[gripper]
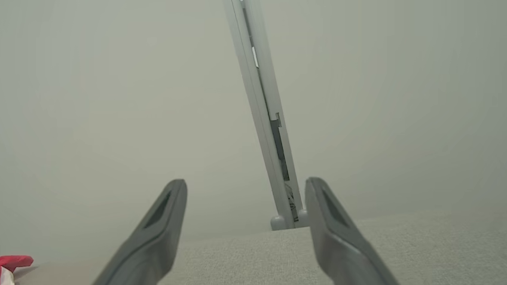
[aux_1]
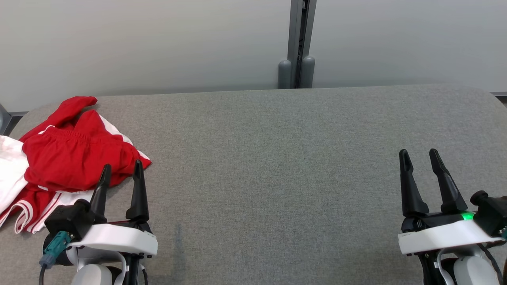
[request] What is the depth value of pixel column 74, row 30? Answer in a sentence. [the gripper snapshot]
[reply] The depth is 697 millimetres.
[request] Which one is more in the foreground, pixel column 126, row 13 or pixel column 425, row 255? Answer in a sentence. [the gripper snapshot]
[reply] It's pixel column 425, row 255.
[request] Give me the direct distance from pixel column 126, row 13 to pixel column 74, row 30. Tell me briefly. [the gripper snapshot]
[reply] Somewhere around 142 millimetres.
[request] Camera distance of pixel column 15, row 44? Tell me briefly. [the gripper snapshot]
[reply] 721 millimetres.
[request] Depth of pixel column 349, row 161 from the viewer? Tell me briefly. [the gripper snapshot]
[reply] Depth: 706 millimetres.
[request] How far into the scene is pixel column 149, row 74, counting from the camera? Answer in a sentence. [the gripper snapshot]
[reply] Its depth is about 702 millimetres.
